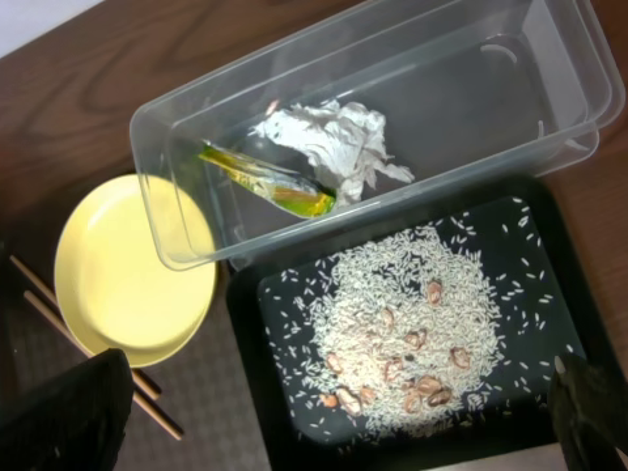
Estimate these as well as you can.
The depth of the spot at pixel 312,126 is 0.366 m.
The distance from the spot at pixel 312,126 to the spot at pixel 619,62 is 0.251 m.
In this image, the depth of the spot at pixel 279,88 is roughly 0.362 m.
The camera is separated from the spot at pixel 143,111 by 0.327 m.
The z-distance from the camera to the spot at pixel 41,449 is 0.068 m.
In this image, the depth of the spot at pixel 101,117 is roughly 0.469 m.
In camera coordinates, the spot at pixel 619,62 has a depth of 0.320 m.
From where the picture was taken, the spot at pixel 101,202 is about 0.449 m away.
